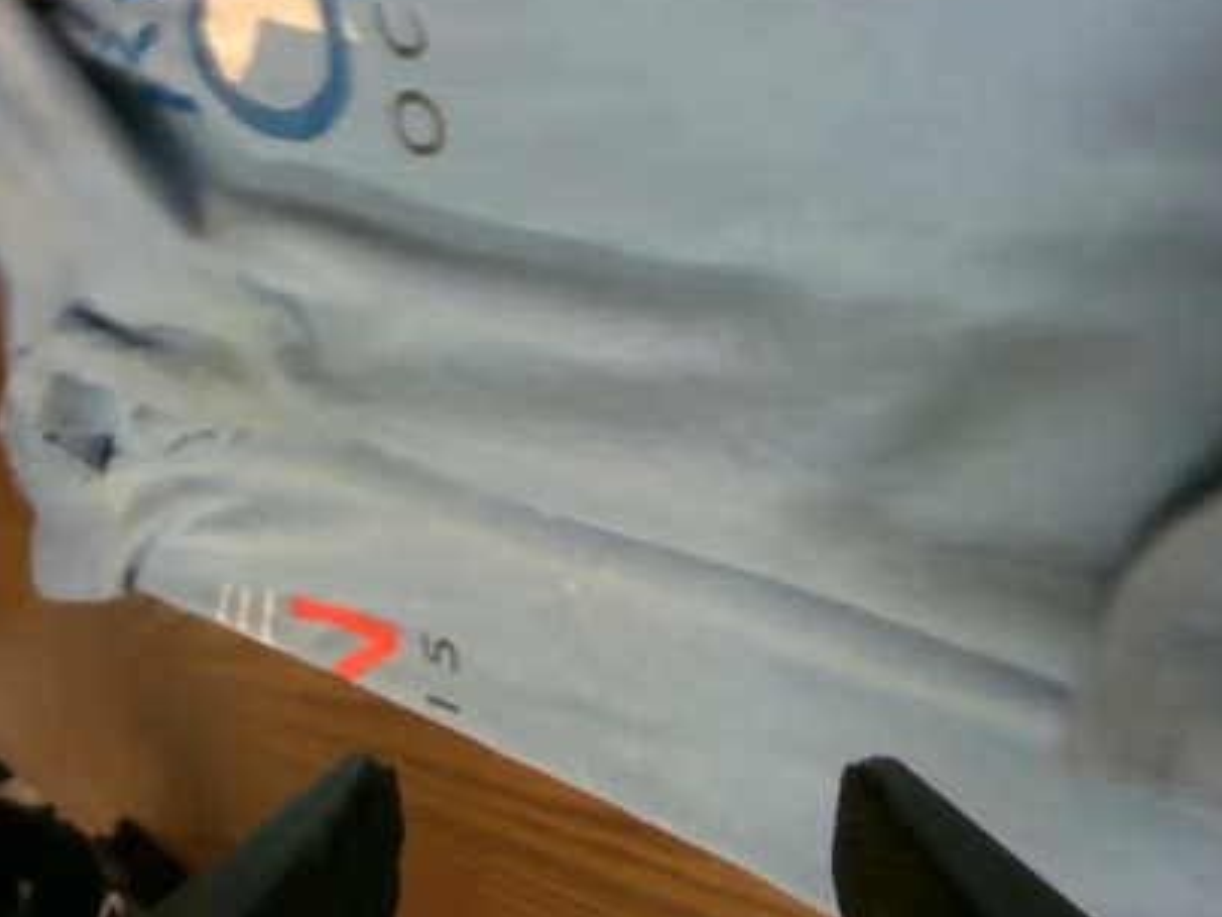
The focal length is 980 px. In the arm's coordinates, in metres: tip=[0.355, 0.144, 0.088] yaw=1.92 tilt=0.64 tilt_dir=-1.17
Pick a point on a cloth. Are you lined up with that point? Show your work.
Cloth: pixel (660, 310)
Going straight down, the gripper lands at: (960, 453)
Offset right in the image: about -0.058 m
Offset up in the image: about 0.015 m
Image right, in the arm's axes = (cos(yaw), sin(yaw)) = (cos(1.92), sin(1.92)) = (-0.342, 0.940)
Image up, in the arm's axes = (-sin(yaw), cos(yaw)) = (-0.940, -0.342)
Move = offset right * image right + offset up * image up = -0.058 * (-0.342, 0.940) + 0.015 * (-0.940, -0.342) = (0.006, -0.060) m
New position = tip + move = (0.355, 0.144) + (0.006, -0.060) = (0.361, 0.084) m
Length of the move = sqrt(0.006^2 + (-0.060)^2) = 0.060 m
Lined up (within 0.02 m)? 0.060 >= 0.02, so no
